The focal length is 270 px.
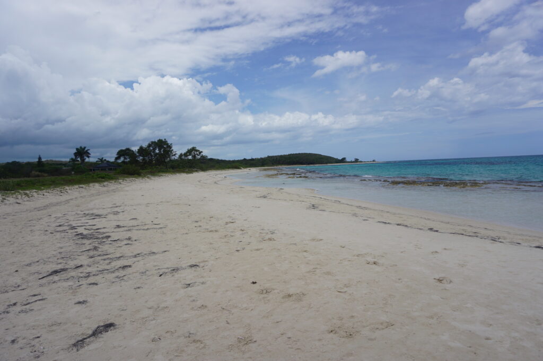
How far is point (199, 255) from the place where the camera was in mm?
5551

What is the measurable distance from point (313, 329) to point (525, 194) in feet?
67.2

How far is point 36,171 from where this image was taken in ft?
118

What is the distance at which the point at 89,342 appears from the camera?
9.52ft

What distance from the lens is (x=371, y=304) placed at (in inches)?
142

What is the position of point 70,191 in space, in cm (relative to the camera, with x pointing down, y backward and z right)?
(79, -1998, -1493)

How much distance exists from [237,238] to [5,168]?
41.8 metres

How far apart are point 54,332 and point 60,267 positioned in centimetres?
247

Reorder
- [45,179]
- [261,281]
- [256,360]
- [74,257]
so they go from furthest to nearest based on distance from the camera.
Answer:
[45,179] → [74,257] → [261,281] → [256,360]

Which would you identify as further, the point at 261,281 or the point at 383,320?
the point at 261,281

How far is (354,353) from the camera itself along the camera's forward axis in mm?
2707

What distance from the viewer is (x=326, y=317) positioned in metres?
3.30

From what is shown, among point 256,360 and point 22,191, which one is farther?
point 22,191

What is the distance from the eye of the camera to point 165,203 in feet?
42.8

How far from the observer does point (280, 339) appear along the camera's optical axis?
2.94 metres

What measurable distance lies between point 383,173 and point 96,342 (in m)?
56.4

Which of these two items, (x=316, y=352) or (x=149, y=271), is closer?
(x=316, y=352)

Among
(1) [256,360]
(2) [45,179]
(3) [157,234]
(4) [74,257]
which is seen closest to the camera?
(1) [256,360]

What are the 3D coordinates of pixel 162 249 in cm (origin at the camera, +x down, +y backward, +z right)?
(153, -593, -241)

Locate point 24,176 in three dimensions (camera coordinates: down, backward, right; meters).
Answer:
(-0.43, -31.14, -28.68)

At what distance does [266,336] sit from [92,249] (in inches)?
198

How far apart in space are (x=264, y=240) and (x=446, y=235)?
5.08m

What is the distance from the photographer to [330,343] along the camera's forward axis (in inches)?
112
